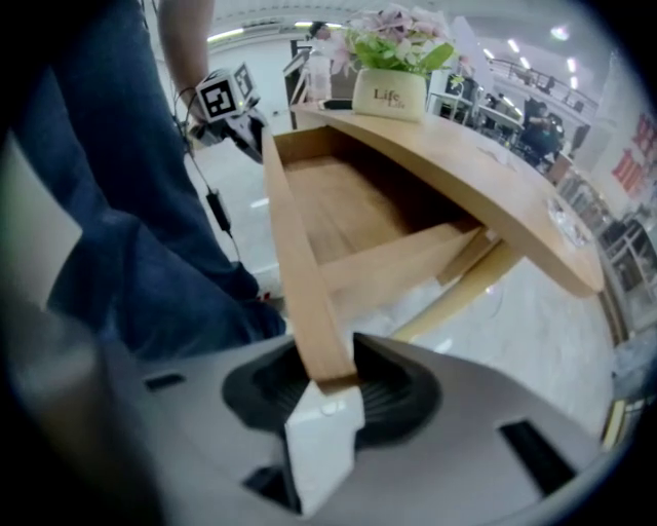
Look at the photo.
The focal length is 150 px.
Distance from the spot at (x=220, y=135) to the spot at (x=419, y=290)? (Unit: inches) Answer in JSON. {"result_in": 27.5}
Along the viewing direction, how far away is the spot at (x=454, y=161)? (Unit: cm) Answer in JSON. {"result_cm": 9.8}
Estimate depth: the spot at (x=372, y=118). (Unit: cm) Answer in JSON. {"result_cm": 18.5}
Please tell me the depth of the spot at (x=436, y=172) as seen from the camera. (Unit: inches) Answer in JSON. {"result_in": 3.8}
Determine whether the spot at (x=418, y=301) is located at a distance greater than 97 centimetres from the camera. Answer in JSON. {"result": false}
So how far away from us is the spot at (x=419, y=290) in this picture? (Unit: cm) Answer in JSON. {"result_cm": 51.8}
